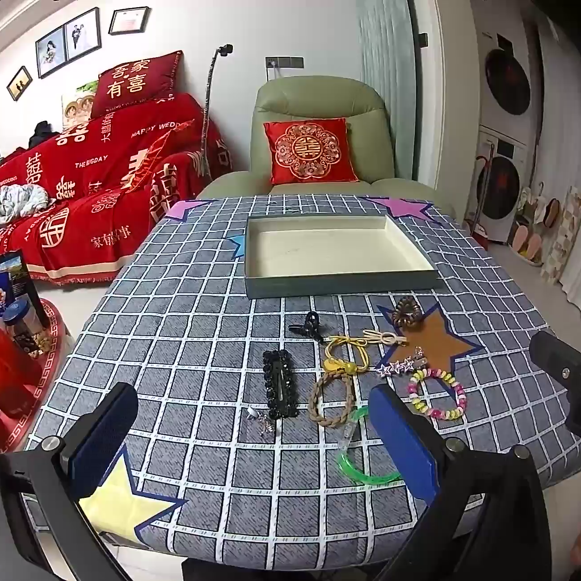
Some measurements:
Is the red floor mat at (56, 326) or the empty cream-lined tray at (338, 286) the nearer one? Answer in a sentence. When the red floor mat at (56, 326) and the empty cream-lined tray at (338, 286) are compared by distance to the camera, the closer is the empty cream-lined tray.
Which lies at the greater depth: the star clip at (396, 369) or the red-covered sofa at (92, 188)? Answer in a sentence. Between the red-covered sofa at (92, 188) and the star clip at (396, 369), the one that lies farther from the camera is the red-covered sofa.
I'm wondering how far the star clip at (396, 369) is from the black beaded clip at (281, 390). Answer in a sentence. The straight-line distance between the black beaded clip at (281, 390) and the star clip at (396, 369) is 5.0 inches.
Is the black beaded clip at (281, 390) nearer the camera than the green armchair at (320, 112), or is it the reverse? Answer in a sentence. Between the black beaded clip at (281, 390) and the green armchair at (320, 112), the one closer to the camera is the black beaded clip.
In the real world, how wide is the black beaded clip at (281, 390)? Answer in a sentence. The black beaded clip at (281, 390) is roughly 1.3 inches across.
